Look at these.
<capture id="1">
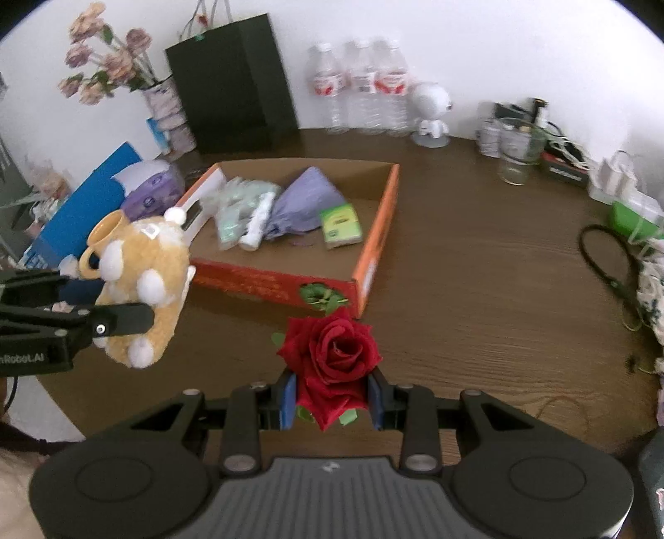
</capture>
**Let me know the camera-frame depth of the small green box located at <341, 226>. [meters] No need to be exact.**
0.42 m.

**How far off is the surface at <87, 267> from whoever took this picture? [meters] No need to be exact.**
0.45 m.

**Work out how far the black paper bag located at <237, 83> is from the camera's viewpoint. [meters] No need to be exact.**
0.52 m.

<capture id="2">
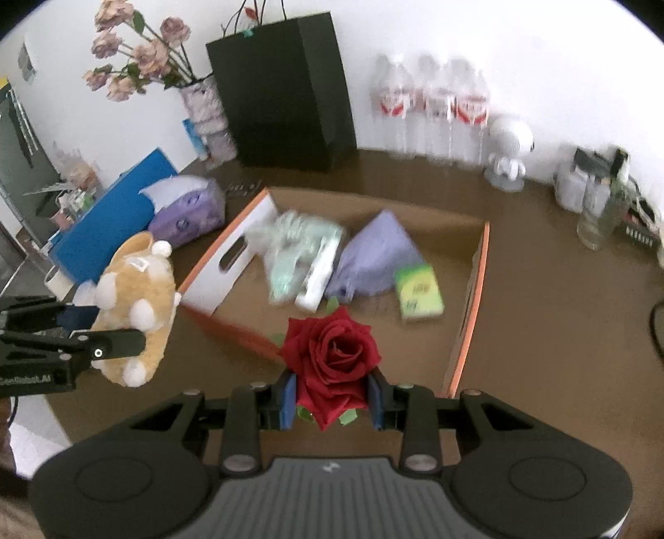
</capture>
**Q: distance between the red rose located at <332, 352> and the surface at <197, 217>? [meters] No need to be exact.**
0.47 m.

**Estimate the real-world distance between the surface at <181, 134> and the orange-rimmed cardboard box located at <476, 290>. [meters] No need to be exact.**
1.03 m.

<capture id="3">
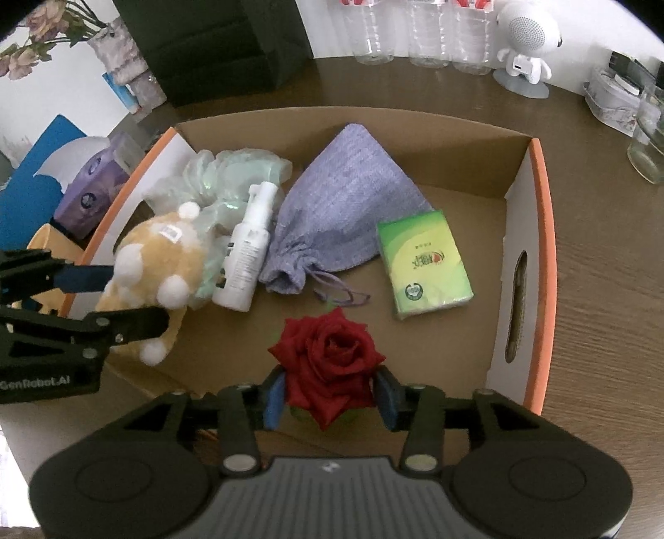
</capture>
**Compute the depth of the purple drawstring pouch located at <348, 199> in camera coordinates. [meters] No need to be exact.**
0.20 m.

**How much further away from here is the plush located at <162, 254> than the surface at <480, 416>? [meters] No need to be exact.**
0.07 m.

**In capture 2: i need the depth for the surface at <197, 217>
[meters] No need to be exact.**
0.50 m.

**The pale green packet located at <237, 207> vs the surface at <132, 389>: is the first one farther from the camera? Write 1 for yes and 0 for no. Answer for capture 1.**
1

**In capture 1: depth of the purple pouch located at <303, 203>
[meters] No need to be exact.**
0.44 m.

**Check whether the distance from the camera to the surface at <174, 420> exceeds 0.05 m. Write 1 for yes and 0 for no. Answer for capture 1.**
1

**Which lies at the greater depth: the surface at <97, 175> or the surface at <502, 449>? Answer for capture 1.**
The surface at <97, 175>.

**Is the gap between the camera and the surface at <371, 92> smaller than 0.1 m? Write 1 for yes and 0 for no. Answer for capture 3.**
0

